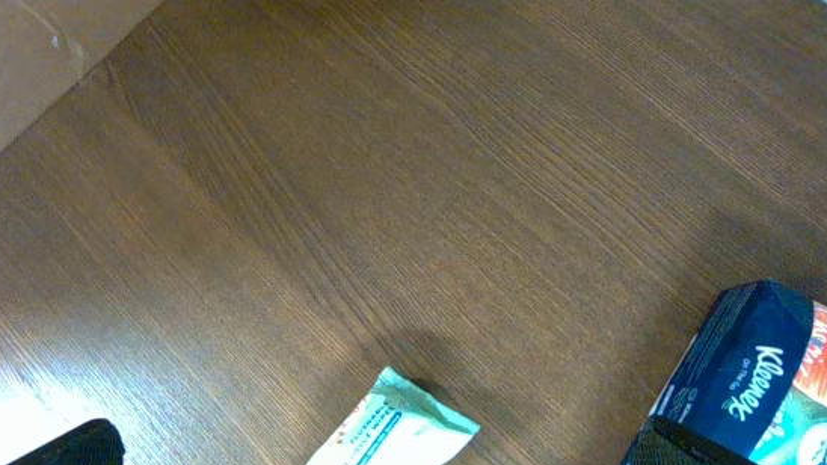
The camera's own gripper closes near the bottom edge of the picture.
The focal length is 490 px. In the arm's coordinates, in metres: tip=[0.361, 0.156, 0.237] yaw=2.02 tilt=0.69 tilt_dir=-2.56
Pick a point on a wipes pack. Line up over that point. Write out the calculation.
Wipes pack: at (400, 435)
Spot straight below the gripper: (431, 406)
Gap right in the picture: about -0.018 m
Gap up in the picture: about -0.017 m
Picture right, in the arm's axes = (cos(yaw), sin(yaw)) = (cos(2.02), sin(2.02)) = (-0.434, 0.901)
Picture up, in the arm's axes = (-sin(yaw), cos(yaw)) = (-0.901, -0.434)
Move = gap right * picture right + gap up * picture up = -0.018 * (-0.434, 0.901) + (-0.017) * (-0.901, -0.434) = (0.023, -0.009) m
Goal = tip + move = (0.361, 0.156) + (0.023, -0.009) = (0.384, 0.147) m
Distance to move = sqrt(0.023^2 + (-0.009)^2) = 0.025 m
Already lined up (within 0.02 m)? 0.025 >= 0.02, so no
